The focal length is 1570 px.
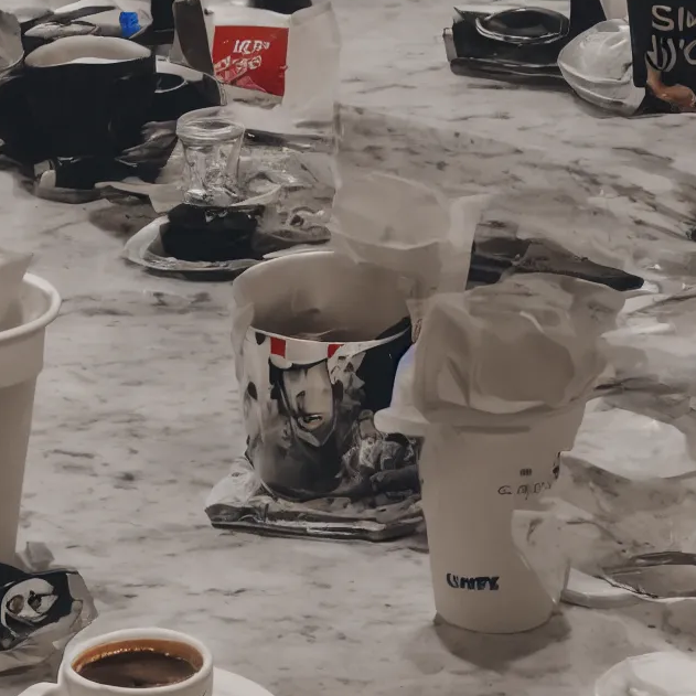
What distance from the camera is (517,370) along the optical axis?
84 cm

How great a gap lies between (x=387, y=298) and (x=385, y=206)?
6cm

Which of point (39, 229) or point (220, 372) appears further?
point (39, 229)

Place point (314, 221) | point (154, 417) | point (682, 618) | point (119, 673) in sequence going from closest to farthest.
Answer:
point (119, 673) < point (682, 618) < point (154, 417) < point (314, 221)

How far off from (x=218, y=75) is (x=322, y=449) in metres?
0.88

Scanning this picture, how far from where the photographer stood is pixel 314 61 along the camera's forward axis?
4.98 ft

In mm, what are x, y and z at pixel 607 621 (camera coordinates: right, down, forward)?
(147, 155, 891)

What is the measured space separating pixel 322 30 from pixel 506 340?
29.5 inches

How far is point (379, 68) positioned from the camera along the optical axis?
157 centimetres

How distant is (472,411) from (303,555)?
0.19 meters

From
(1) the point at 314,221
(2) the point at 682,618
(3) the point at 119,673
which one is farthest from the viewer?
(1) the point at 314,221

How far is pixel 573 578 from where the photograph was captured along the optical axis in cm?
93

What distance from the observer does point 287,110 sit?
1604 millimetres

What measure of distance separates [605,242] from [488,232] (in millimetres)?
127

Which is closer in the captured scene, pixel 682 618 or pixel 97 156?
pixel 682 618

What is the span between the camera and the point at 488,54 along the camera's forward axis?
1524mm

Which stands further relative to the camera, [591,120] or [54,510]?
[591,120]

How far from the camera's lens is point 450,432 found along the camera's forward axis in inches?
33.0

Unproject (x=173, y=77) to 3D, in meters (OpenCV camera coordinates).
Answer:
(-0.20, -0.30, 1.77)

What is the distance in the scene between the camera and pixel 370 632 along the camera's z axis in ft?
2.90

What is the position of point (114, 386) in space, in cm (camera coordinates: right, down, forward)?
(-18, 3, 124)

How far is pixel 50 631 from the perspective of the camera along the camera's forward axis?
85cm

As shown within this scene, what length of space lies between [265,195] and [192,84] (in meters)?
0.27
